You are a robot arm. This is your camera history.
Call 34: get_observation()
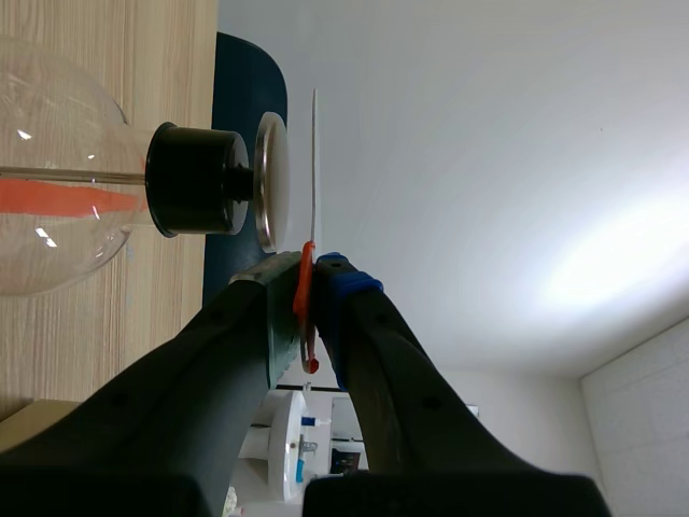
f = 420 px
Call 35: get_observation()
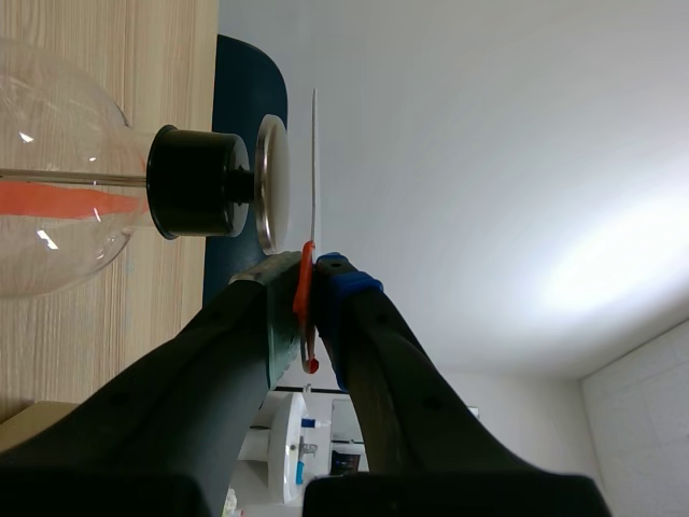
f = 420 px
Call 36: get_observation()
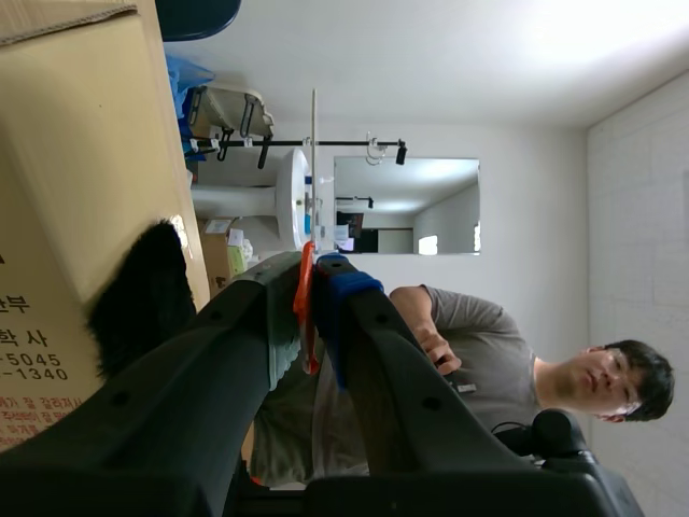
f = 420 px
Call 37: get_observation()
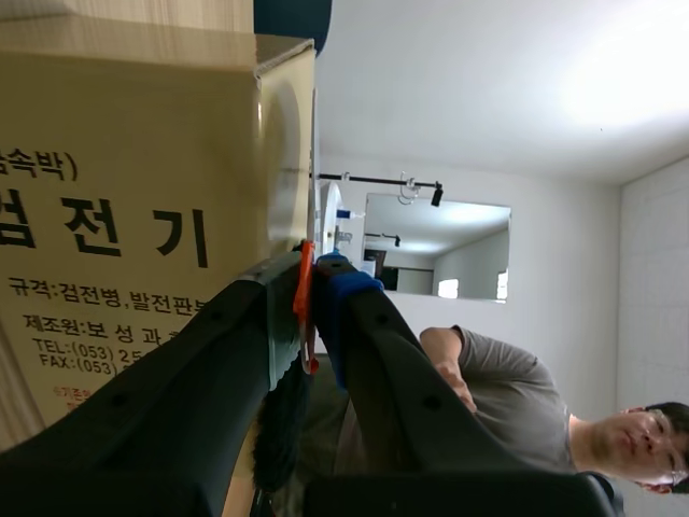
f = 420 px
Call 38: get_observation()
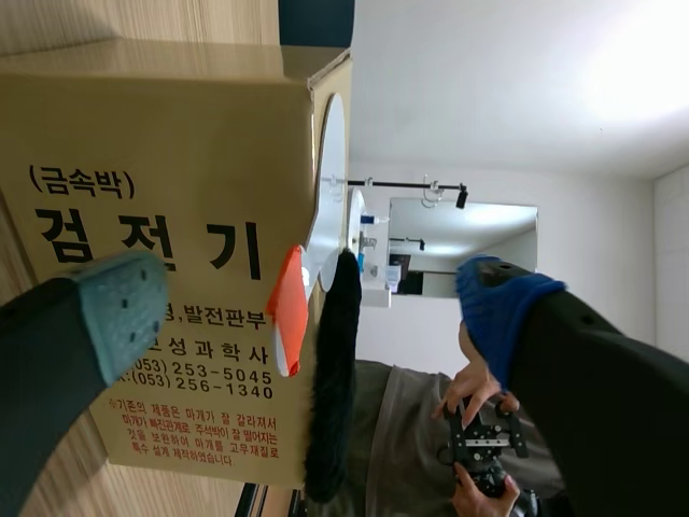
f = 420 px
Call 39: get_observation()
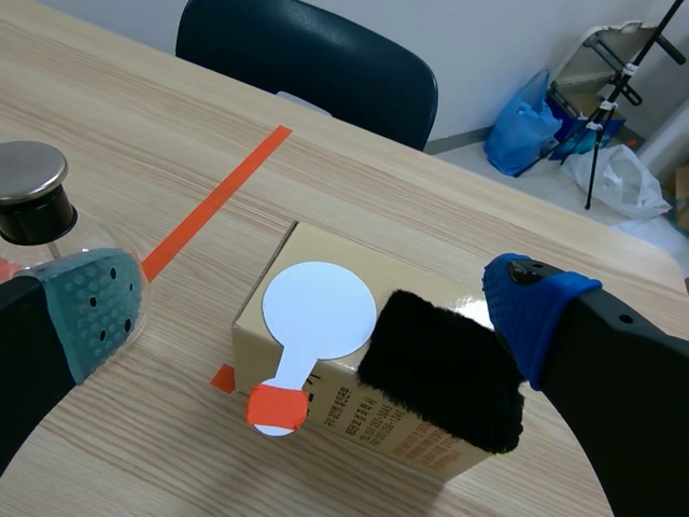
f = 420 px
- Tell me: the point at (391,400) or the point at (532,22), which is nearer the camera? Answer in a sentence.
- Checking the point at (391,400) against the point at (532,22), the one with less depth is the point at (391,400).
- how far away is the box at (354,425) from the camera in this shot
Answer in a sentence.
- Along the camera's viewing axis, the box at (354,425) is 0.295 m out.
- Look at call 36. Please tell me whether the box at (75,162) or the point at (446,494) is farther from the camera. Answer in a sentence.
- Of the box at (75,162) and the point at (446,494), the more remote from the camera is the box at (75,162).
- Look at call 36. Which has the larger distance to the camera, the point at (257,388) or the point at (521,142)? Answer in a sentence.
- Of the point at (257,388) and the point at (521,142), the one farther from the camera is the point at (521,142).
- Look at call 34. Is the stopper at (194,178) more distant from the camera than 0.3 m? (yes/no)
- No.
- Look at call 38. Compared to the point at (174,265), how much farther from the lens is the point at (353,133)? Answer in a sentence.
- With the point at (174,265) set to zero depth, the point at (353,133) sits at 2.039 m.
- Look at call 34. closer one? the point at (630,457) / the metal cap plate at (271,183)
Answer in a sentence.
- Between the point at (630,457) and the metal cap plate at (271,183), the lens is nearest to the metal cap plate at (271,183).
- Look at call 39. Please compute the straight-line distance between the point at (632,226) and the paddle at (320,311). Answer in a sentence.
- The paddle at (320,311) lies at a distance from the point at (632,226) of about 1.936 m.
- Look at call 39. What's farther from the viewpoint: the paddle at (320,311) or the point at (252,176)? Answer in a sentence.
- Between the paddle at (320,311) and the point at (252,176), the object deeper in the scene is the point at (252,176).
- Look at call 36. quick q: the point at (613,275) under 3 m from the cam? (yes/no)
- Yes.
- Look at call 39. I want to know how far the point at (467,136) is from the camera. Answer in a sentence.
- From where the picture was taken, the point at (467,136) is about 1.857 m away.
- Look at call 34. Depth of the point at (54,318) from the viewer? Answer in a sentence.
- The z-distance from the camera to the point at (54,318) is 0.275 m.
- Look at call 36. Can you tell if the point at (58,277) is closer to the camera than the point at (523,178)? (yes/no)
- Yes.
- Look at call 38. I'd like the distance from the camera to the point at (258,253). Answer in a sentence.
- The point at (258,253) appears at a camera distance of 0.133 m.
